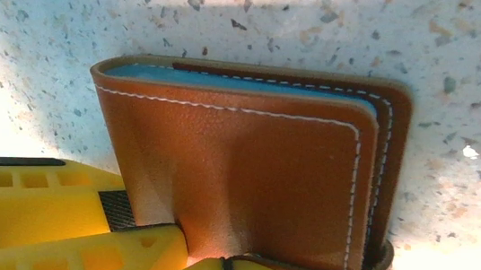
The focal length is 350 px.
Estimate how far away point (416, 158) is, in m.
0.077
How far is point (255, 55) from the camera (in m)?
0.083
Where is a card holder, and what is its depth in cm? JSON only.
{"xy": [273, 163], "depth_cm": 7.6}
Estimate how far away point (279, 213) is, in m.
0.083
